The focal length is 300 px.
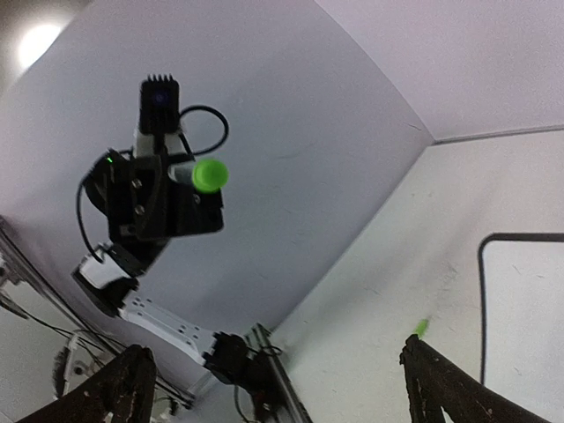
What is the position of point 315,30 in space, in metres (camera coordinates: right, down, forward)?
(0.110, -0.498, 0.720)

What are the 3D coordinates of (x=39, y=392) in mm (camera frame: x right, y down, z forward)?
(-854, 648, 731)

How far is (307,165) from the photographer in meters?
0.753

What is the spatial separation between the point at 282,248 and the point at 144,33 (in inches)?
25.93

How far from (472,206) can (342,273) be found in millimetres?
341

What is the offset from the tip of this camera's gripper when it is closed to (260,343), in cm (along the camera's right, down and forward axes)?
(-3.9, 26.9, 61.1)

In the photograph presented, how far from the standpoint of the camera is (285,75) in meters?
0.716

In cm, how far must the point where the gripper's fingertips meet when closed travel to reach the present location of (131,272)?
33.1

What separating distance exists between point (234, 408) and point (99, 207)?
0.531m

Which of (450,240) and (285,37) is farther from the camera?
(285,37)

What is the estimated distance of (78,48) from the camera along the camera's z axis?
58.6 cm

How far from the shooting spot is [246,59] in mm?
690

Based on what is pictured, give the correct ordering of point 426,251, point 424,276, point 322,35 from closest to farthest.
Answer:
point 424,276 → point 426,251 → point 322,35

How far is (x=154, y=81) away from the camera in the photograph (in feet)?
0.778

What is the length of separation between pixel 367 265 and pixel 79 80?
0.828 metres

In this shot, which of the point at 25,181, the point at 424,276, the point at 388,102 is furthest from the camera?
the point at 388,102

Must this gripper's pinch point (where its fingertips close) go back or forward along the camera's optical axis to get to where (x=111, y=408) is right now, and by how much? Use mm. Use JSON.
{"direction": "back", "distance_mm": 25}

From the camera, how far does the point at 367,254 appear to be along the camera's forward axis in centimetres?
68.7

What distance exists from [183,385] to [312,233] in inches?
22.02

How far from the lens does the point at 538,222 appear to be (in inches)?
13.64

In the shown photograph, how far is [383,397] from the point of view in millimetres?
367

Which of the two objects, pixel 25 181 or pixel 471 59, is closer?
pixel 471 59

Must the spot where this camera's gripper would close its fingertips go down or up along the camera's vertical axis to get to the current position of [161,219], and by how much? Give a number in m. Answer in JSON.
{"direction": "up", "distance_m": 0.046}

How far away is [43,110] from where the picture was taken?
1.913 feet

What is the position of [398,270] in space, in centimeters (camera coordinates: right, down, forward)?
(24.3, 11.1, 55.8)

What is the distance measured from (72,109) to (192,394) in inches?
32.22
